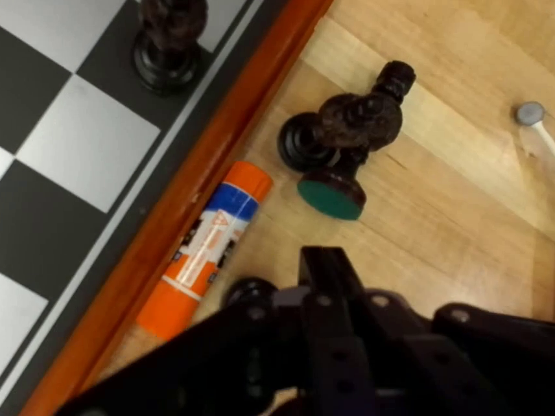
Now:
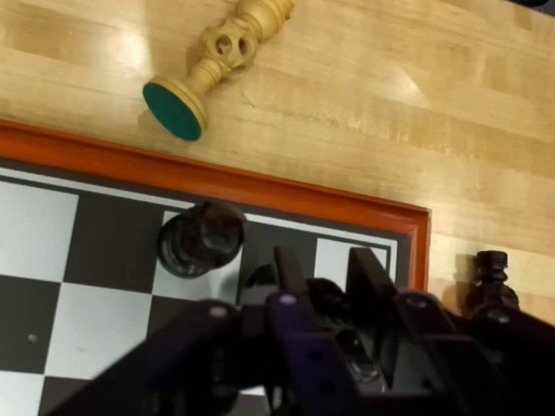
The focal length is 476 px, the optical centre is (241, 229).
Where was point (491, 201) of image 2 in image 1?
[433, 32]
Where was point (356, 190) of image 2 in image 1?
out of view
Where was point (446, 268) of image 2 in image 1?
[339, 72]
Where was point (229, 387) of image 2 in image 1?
on the gripper
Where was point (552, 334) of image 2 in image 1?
on the gripper
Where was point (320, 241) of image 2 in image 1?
out of view
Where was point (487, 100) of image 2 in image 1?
out of view
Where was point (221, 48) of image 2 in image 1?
out of view
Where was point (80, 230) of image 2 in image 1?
out of view
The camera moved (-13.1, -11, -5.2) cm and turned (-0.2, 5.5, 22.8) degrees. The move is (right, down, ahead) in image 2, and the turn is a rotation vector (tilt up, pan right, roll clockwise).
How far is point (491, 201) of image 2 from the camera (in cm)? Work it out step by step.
Match in image 1: (433, 32)
Lens distortion: small
Without the rotation = (433, 32) rotated by (0.2, -5.5, -22.8) degrees = (295, -14)
Parallax in y = -14 - 201 = -215 px
Pixels from centre = -14 - 229 = -243 px
Depth = (focal length * move down - pixels from centre * move ahead) / parallax = (476 * (-11) - (-243) * (-5.2)) / (-215) = (-5236 - 1263.6) / (-215) = -6499.6 / (-215) = 30.2 cm
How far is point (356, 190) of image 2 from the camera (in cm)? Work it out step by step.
Match in image 1: out of view, so can't triangulate
Depth by eye ≈ 27.6 cm
